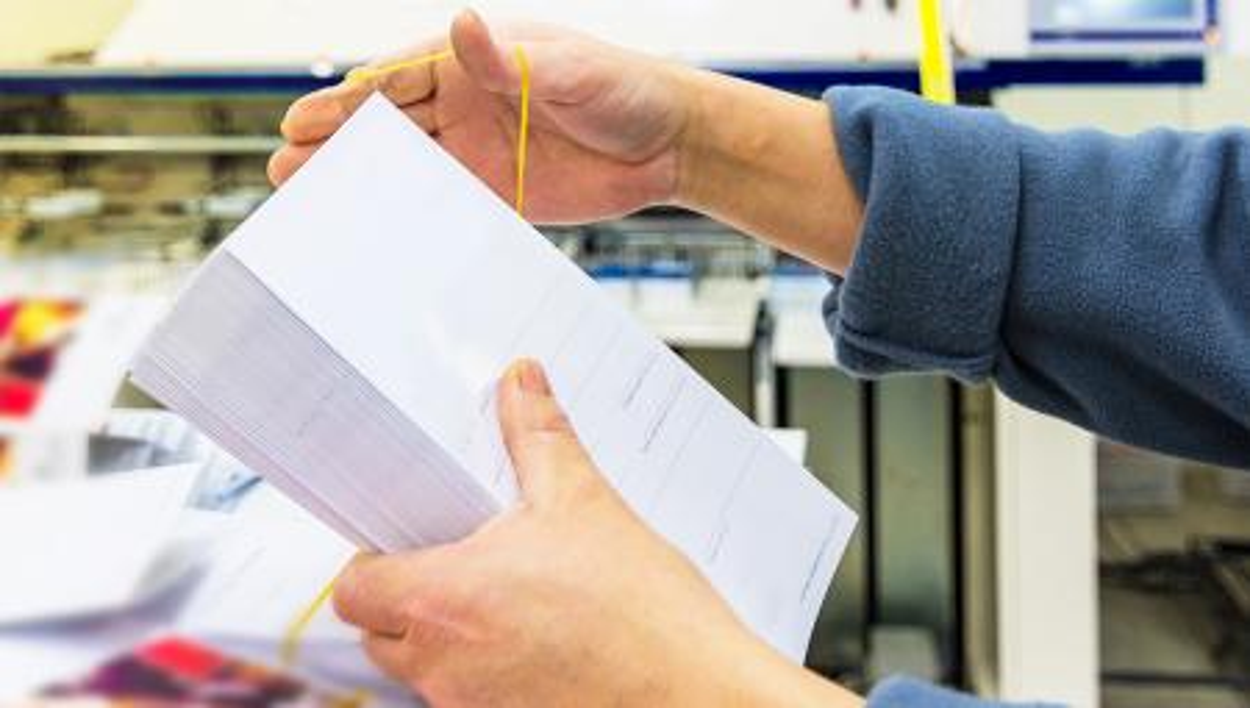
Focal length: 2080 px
The distance from the camera to the stack of white paper at (x=423, y=359) is 26.8 inches.
The spot at (x=1029, y=259) is at a depth of 34.5 inches.
Comparing how far the spot at (x=931, y=209) and the spot at (x=493, y=351) are from the camera, the farther is the spot at (x=931, y=209).
The spot at (x=34, y=498) is at a depth of 25.4 inches.
